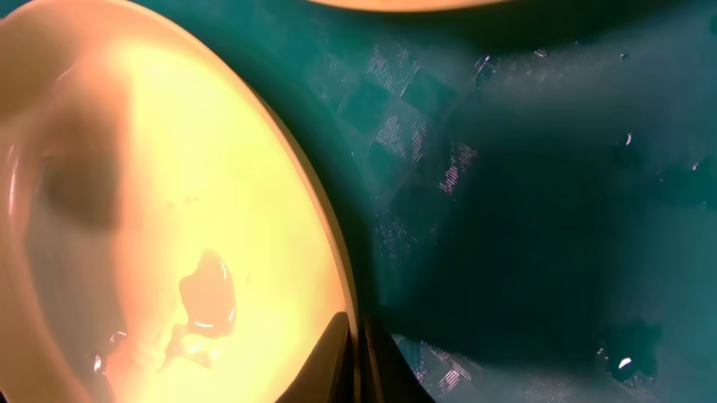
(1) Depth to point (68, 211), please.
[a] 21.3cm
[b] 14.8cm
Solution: [b] 14.8cm
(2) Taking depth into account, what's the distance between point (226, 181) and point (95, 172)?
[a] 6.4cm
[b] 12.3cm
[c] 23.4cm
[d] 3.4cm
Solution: [a] 6.4cm
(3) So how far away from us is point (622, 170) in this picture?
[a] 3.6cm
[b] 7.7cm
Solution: [b] 7.7cm
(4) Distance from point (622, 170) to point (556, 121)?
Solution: 1.7cm
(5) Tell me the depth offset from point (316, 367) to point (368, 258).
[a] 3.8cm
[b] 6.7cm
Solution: [a] 3.8cm
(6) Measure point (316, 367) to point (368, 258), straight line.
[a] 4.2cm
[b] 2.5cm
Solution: [a] 4.2cm
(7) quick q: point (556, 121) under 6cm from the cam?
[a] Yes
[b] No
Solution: [b] No
